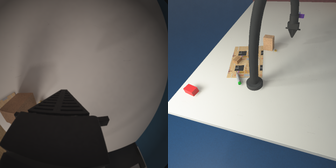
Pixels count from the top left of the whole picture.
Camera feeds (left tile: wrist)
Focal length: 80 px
From where this photo was taken, how far away is the box?
Approx. 13.9cm.
Report the box's offset above or below the gripper's aim line in the gripper frame.
Down by 4.5cm.
Left or right of the gripper: the box?
Left.
